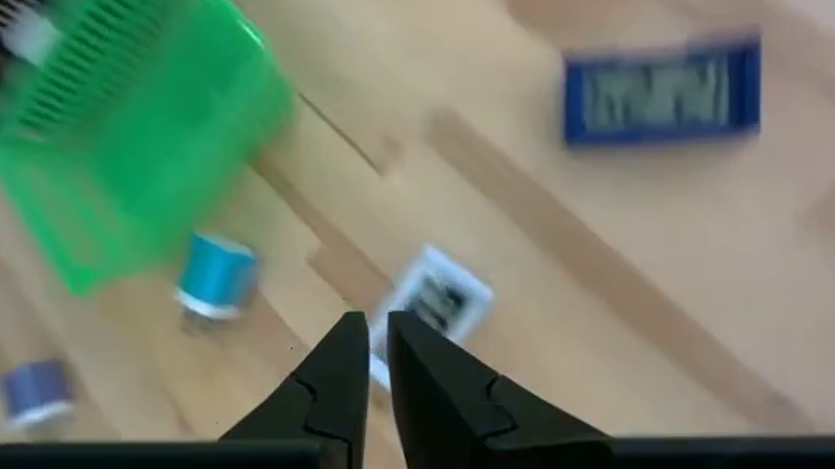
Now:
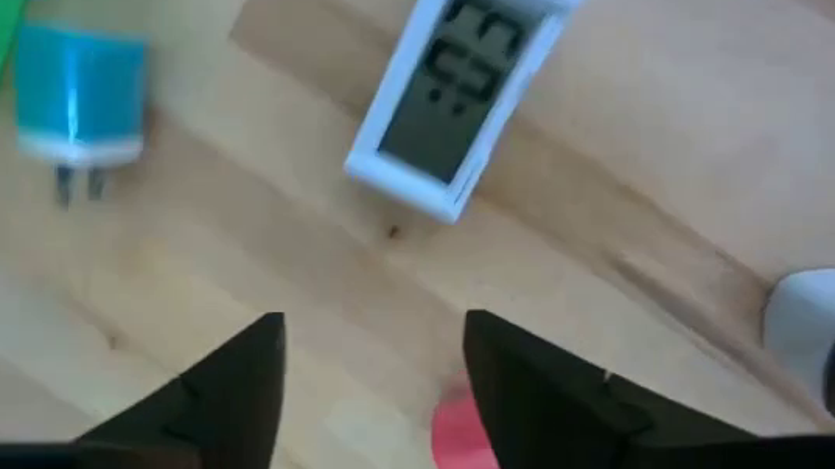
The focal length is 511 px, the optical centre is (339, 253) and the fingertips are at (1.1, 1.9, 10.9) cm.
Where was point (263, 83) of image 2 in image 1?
[319, 290]
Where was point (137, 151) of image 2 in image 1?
[236, 314]
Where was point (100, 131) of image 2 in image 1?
[219, 300]
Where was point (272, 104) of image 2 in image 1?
[322, 306]
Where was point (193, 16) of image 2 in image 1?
[290, 247]
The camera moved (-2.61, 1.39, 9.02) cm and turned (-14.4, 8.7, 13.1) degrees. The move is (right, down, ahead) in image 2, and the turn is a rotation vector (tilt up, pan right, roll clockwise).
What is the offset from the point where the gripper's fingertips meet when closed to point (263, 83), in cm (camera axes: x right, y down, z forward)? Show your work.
Same point in image 1: (319, 290)
Lens distortion: small
With the camera's turn undone = (319, 290) rotated by (14.4, -8.7, -13.1) degrees = (234, 174)
Parallax in y = 174 − 83 = 91 px
Pixels from centre = 174 − 253 = -79 px
Depth = (focal length × move down − pixels from centre × move ahead) ÷ parallax = (511 × 1.39 − (-79) × 9.02) ÷ 91 = (710.29 − (-712.58)) ÷ 91 = 1422.87 ÷ 91 = 15.6 cm
Right of the camera = (x − centre x) × depth ÷ focal length = (263 − 339) × 15.6 ÷ 511 = -2.3 cm
Down from the camera = (y − centre y) × depth ÷ focal length = (83 − 253) × 15.6 ÷ 511 = -5.2 cm
Offset = (right, down, depth) − fingertips = (-2.3, -5.2, 15.6) − (1.1, 1.9, 10.9) = (-3.4, -7.1, 4.7) cm
Is that point where the fingertips would close? no
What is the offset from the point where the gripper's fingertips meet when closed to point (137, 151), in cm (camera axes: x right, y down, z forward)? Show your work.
Same point in image 1: (236, 314)
Lens distortion: small
With the camera's turn undone = (236, 314) rotated by (14.4, -8.7, -13.1) degrees = (155, 217)
Parallax in y = 217 − 151 = 66 px
Pixels from centre = 217 − 253 = -36 px
Depth = (focal length × move down − pixels from centre × move ahead) ÷ parallax = (511 × 1.39 − (-36) × 9.02) ÷ 66 = (710.29 − (-324.72)) ÷ 66 = 1035.01 ÷ 66 = 15.7 cm
Right of the camera = (x − centre x) × depth ÷ focal length = (137 − 339) × 15.7 ÷ 511 = -6.2 cm
Down from the camera = (y − centre y) × depth ÷ focal length = (151 − 253) × 15.7 ÷ 511 = -3.1 cm
Offset = (right, down, depth) − fingertips = (-6.2, -3.1, 15.7) − (1.1, 1.9, 10.9) = (-7.3, -5.0, 4.8) cm
Is that point where the fingertips would close? no
